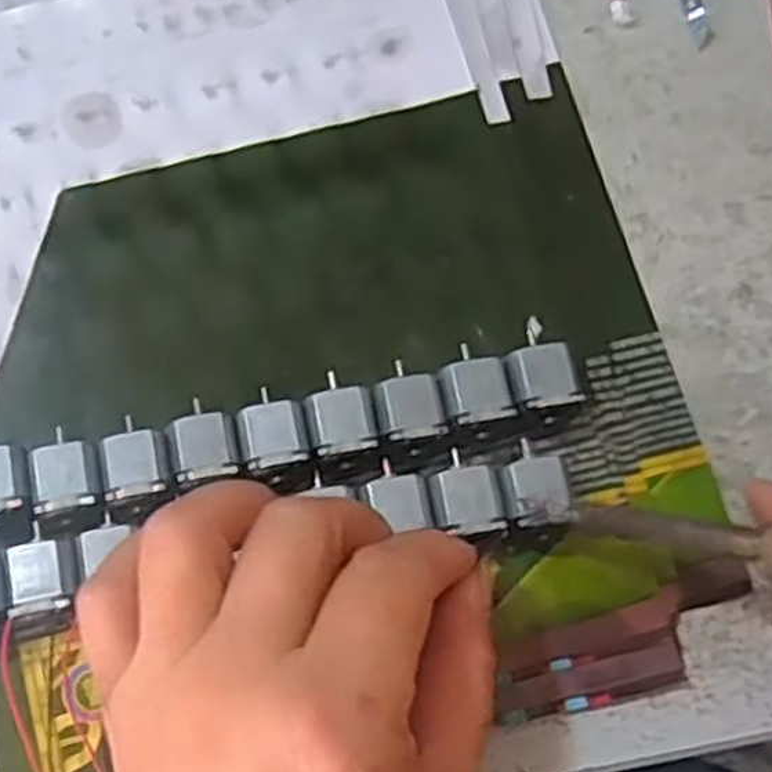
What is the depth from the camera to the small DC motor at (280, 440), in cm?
27.3
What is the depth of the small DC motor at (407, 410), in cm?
27.5
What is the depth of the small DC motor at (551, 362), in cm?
28.0
